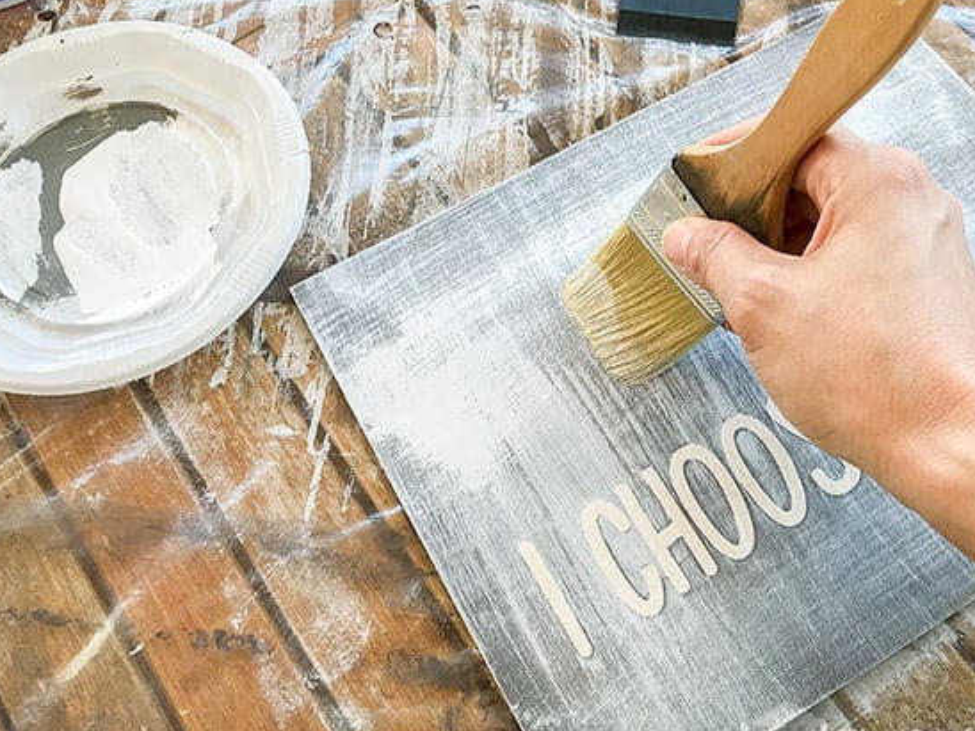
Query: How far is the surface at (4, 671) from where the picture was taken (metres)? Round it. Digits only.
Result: 0.56
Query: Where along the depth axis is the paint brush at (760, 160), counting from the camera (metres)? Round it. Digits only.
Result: 0.50
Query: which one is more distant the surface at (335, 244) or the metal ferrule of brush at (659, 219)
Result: surface at (335, 244)
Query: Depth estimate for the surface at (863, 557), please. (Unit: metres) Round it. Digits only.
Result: 0.57
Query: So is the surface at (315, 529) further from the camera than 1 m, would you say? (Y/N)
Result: N.
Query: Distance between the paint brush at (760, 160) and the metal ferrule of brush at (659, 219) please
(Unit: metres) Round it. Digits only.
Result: 0.05
